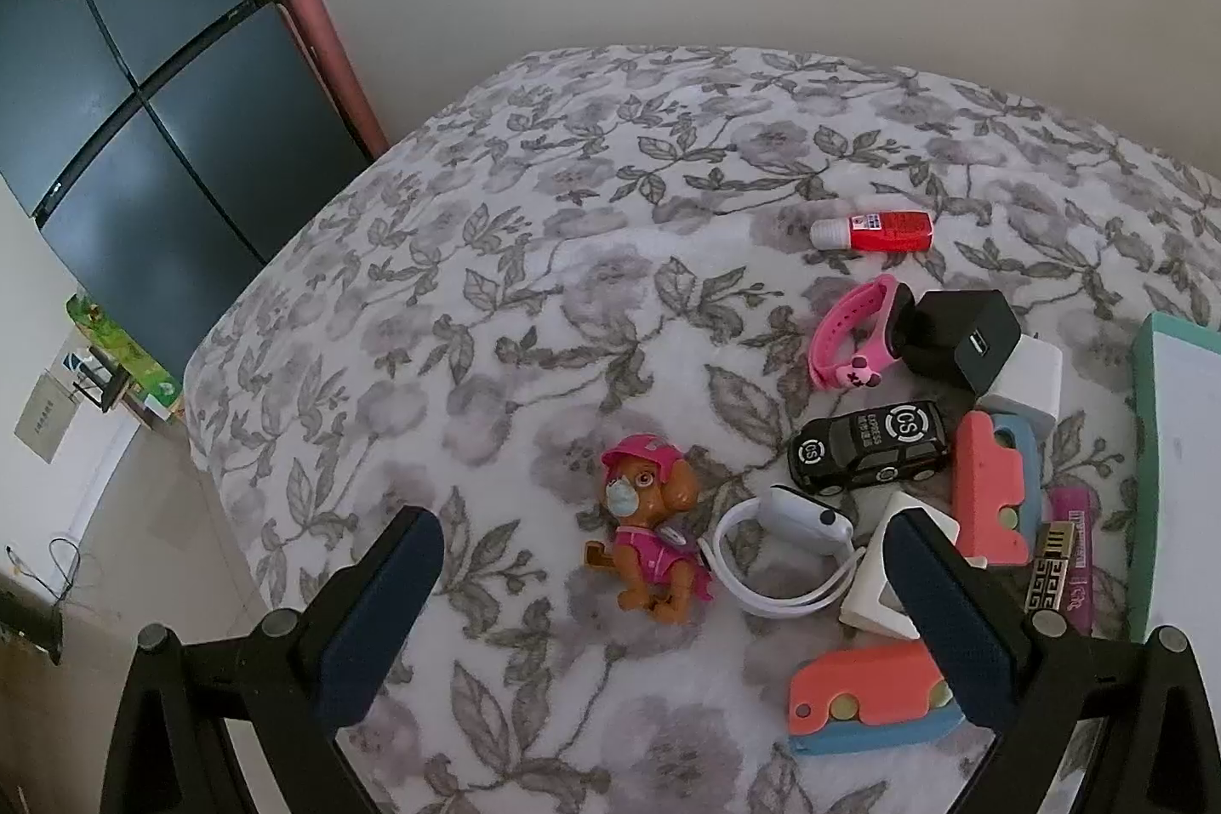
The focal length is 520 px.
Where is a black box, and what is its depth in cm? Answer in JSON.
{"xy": [961, 336], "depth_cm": 19.2}
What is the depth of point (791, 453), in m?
0.22
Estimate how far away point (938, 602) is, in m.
0.08
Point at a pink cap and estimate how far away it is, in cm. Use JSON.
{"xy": [650, 447], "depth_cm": 21.5}
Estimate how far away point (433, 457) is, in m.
0.28
